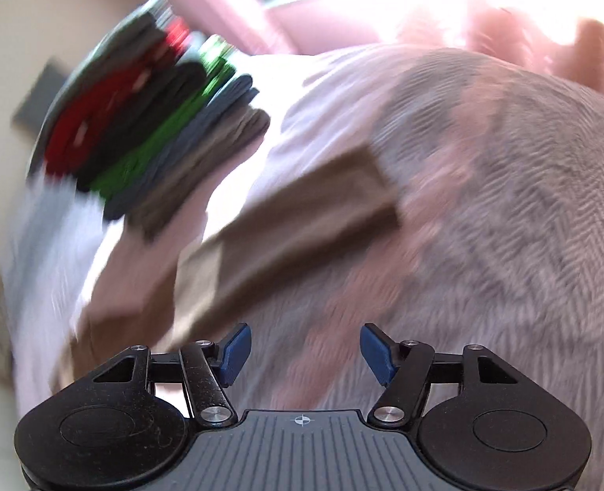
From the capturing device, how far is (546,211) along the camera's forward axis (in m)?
0.153

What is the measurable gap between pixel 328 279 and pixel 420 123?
165 mm

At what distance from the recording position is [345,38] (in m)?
1.011

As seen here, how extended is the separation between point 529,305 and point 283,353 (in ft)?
0.598

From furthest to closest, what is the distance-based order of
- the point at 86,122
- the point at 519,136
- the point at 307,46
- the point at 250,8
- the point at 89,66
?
the point at 307,46
the point at 250,8
the point at 86,122
the point at 89,66
the point at 519,136

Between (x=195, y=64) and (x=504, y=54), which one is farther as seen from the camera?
(x=504, y=54)

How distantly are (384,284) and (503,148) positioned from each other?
0.150 m

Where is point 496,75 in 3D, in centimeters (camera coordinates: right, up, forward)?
(20.0, 17.9, 21.8)

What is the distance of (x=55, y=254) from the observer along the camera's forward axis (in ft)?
2.617

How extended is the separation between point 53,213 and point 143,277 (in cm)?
99.2

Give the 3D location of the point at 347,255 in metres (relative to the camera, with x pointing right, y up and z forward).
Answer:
(0.034, -0.008, 0.221)

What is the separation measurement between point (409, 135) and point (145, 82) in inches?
11.61

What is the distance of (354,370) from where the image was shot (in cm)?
18.9

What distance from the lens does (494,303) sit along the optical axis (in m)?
0.154

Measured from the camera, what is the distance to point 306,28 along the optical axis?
1.061m

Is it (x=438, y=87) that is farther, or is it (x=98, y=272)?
(x=98, y=272)

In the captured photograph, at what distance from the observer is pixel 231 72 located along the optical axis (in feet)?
1.018

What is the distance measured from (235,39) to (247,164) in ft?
4.091

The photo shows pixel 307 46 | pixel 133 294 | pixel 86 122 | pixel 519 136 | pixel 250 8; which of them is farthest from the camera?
pixel 307 46

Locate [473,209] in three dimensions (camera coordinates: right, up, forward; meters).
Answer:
(0.124, 0.027, 0.187)

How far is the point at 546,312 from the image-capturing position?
12.9cm

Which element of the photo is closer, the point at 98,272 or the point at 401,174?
the point at 401,174

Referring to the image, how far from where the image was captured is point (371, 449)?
46 mm
